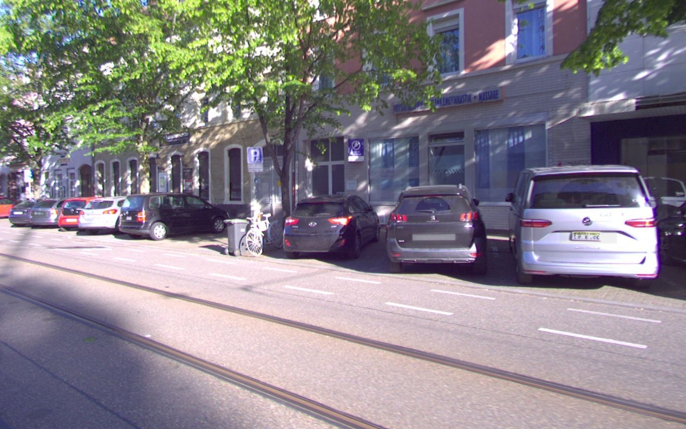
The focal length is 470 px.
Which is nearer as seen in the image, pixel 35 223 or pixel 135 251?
pixel 135 251

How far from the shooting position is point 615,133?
12675 millimetres

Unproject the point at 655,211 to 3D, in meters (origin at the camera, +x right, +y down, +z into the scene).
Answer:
(4.37, -0.05, 6.96)

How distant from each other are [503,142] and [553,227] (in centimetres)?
788

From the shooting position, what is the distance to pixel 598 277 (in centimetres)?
795

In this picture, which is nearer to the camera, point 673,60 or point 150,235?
point 673,60

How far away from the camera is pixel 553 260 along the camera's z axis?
23.7 feet

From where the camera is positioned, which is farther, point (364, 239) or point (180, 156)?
point (180, 156)

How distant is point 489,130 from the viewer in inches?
581

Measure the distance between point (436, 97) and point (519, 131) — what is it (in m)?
2.81

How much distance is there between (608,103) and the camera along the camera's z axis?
11.3 m

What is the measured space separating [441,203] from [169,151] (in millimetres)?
18516

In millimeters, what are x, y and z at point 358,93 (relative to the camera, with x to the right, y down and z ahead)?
(489, -3808, 14968)

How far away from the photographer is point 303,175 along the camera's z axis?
19.3 m

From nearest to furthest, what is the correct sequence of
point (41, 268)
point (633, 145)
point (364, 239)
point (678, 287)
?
point (678, 287) < point (41, 268) < point (364, 239) < point (633, 145)

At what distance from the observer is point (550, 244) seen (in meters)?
7.29

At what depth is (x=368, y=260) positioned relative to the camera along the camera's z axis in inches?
409

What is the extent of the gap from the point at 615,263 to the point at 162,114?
745 inches

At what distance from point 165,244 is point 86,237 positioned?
208 inches

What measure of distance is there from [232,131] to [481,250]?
1610 centimetres

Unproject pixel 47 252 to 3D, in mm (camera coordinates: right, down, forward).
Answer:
(-8178, 1023, 12348)

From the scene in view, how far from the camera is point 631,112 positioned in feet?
40.0

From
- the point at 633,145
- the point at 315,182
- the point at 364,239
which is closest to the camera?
the point at 364,239
